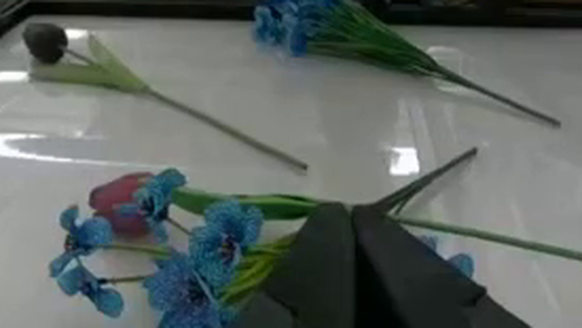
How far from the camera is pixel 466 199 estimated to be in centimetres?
42.8

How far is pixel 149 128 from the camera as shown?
51.5 cm

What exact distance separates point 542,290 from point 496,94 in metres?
0.246

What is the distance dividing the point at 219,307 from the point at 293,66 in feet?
1.266

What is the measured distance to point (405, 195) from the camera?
41.9 centimetres

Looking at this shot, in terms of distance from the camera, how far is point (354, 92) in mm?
576

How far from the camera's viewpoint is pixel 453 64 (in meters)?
0.632

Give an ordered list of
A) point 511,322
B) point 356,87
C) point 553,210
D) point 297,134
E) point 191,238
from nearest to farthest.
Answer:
point 511,322 < point 191,238 < point 553,210 < point 297,134 < point 356,87

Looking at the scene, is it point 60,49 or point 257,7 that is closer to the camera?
point 60,49

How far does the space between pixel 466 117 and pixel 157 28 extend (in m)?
0.356

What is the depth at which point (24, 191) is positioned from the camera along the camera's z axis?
1.429 ft

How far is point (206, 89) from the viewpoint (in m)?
0.580

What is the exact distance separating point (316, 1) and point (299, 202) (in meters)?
0.340

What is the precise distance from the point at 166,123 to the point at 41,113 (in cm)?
10.2

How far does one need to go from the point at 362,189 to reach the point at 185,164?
0.403ft

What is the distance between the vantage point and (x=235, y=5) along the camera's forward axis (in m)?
0.752

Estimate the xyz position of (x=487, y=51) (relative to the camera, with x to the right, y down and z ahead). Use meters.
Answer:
(0.192, -0.110, 0.661)

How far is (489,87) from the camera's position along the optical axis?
586 millimetres

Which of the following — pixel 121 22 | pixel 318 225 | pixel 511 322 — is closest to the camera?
pixel 511 322

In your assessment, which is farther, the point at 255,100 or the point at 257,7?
the point at 257,7

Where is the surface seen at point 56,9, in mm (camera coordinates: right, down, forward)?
(-265, -175, 765)

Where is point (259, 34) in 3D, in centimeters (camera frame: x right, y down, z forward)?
(-3.2, -13.1, 68.5)

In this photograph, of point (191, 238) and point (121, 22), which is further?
point (121, 22)
